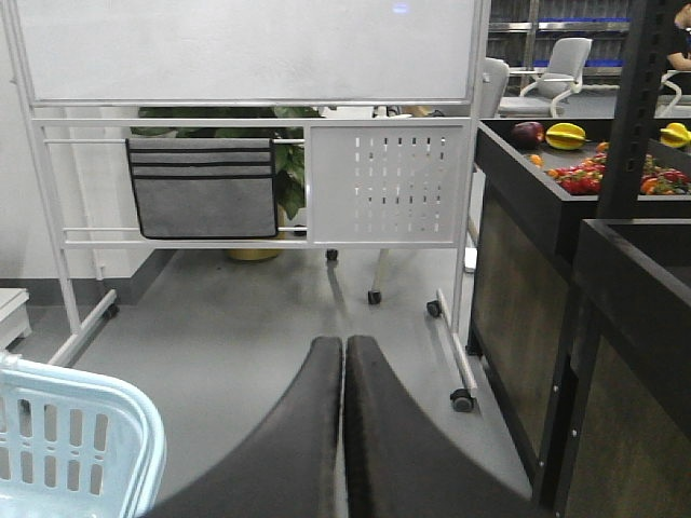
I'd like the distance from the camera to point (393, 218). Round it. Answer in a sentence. Along the camera's viewing axis, point (393, 218) is 157 cm out.
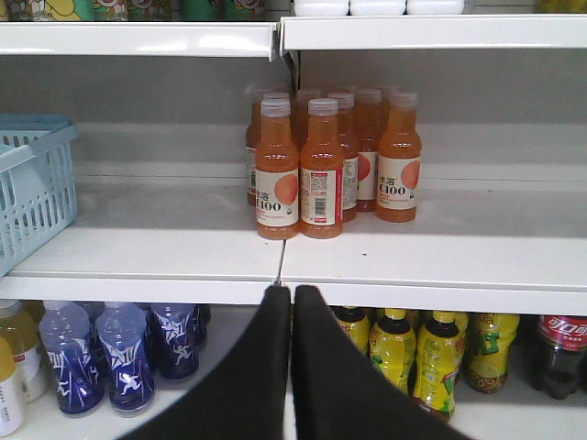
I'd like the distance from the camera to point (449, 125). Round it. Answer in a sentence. Along the camera's viewing axis, point (449, 125) is 82 cm out.
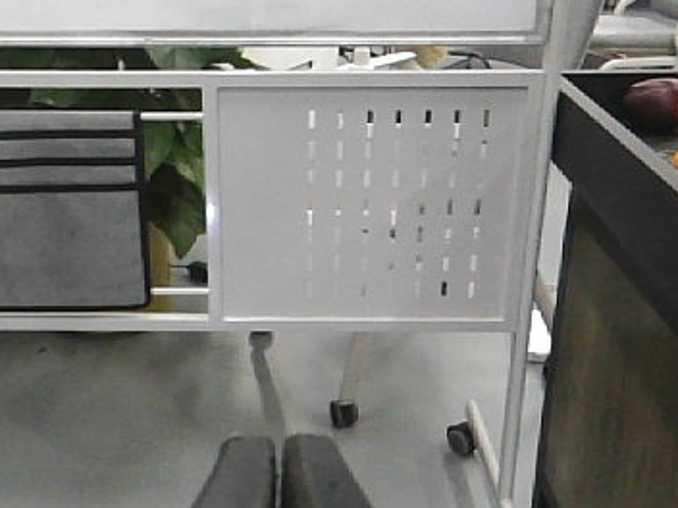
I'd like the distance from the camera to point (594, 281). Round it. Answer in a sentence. Along the camera's viewing axis, point (594, 281) is 129 cm out.
